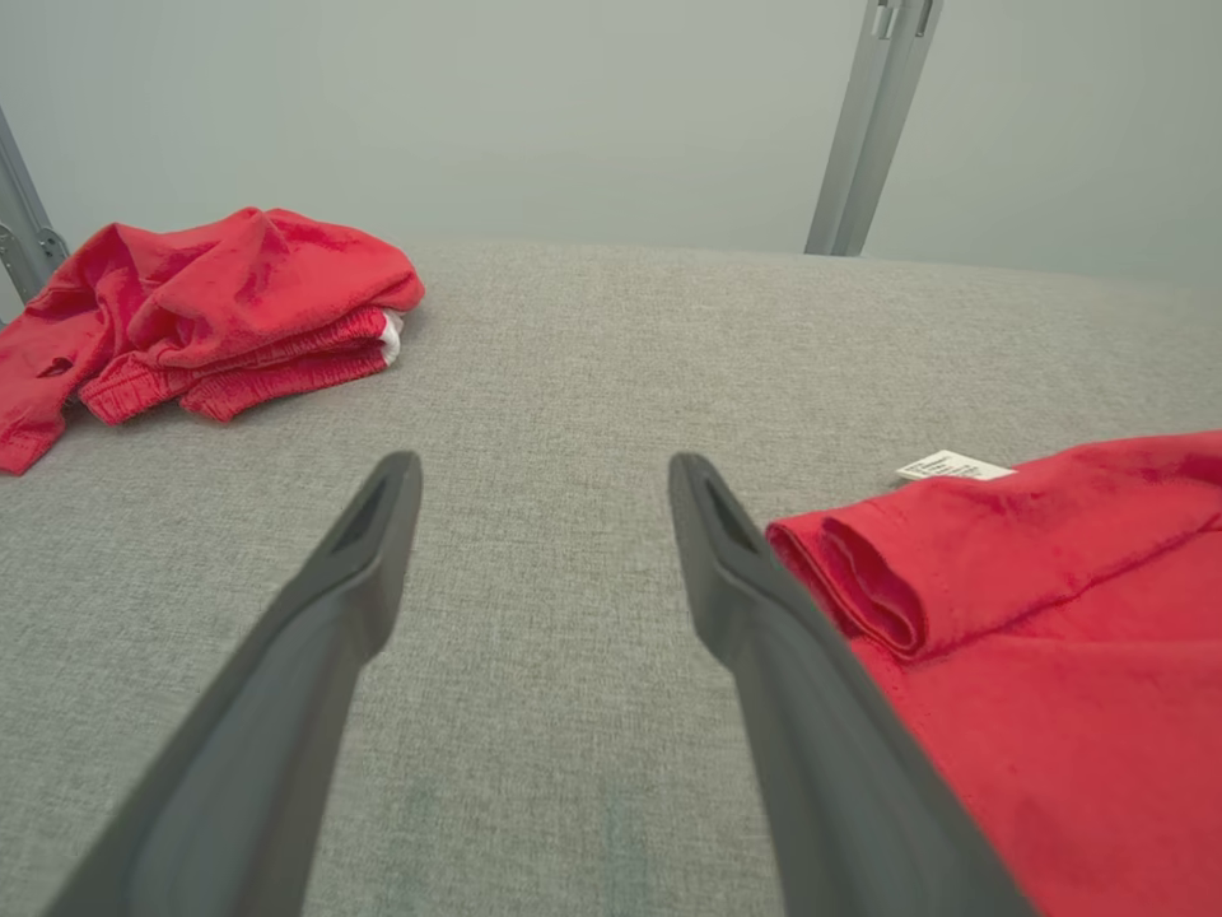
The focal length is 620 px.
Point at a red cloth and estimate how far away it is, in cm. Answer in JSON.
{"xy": [223, 316], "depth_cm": 22.9}
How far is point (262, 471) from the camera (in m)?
0.235
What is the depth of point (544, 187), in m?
0.650
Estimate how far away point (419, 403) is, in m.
0.263
